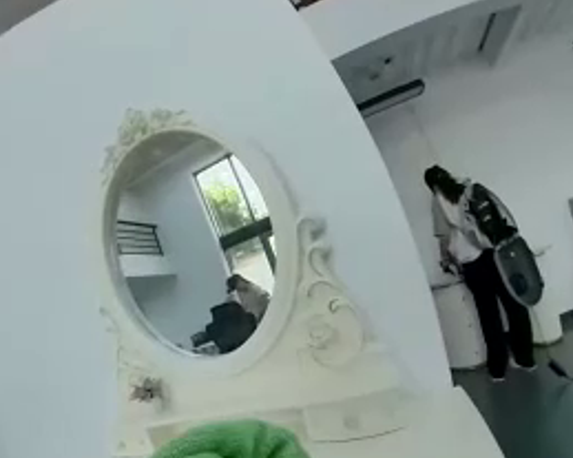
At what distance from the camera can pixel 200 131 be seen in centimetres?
78.6

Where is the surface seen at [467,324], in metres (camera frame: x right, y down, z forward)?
(1.485, 0.670, 2.686)

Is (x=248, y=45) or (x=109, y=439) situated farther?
(x=248, y=45)

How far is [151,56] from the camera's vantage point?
868mm

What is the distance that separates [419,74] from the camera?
3.259m

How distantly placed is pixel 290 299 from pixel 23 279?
3.150 ft

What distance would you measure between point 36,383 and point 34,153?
866mm

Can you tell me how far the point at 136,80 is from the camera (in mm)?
869

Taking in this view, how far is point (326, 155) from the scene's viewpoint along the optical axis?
0.755 m

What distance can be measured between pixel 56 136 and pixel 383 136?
2957mm

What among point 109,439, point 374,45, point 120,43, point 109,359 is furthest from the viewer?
point 374,45

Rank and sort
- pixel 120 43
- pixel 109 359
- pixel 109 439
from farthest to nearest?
pixel 120 43, pixel 109 359, pixel 109 439

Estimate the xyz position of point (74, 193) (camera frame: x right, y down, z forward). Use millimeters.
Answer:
(-619, -139, 890)

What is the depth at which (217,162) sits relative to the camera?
0.819 m

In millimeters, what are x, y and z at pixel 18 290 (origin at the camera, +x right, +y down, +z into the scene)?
(-954, 182, 939)

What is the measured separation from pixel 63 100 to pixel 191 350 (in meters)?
0.908

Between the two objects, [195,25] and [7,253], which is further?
[7,253]

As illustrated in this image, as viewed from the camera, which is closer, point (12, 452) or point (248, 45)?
point (248, 45)

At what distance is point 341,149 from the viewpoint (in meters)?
0.757

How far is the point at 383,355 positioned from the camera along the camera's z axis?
0.662 m

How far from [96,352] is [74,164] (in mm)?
594

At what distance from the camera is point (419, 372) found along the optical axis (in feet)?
2.179

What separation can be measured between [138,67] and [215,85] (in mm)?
260
